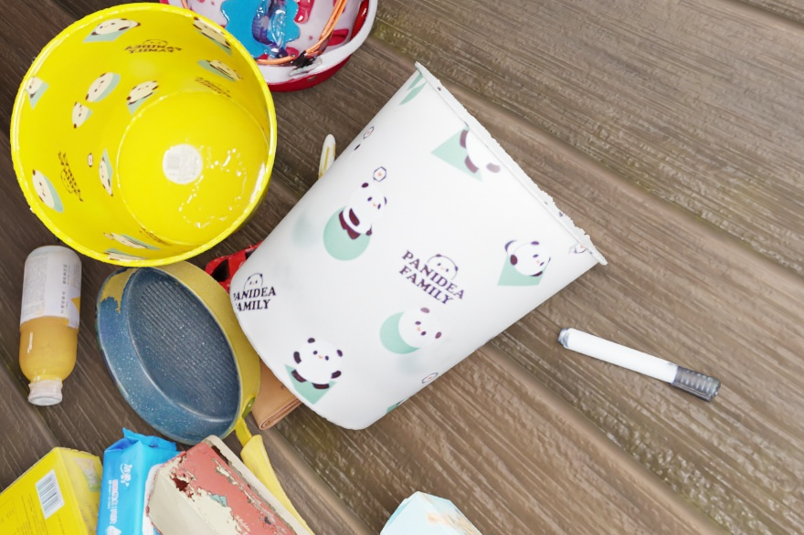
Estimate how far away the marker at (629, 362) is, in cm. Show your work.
Opposite edges: (560, 332), (717, 392)
Real size across the line of sight ≈ 13.9 cm
Size in the image = √((717 − 560)² + (392 − 332)²) = 168 px
Focal length ≈ 840 px
Distance from the camera = focal length × real size ÷ size in the image = 840 × 13.9 ÷ 168 = 69.5 cm
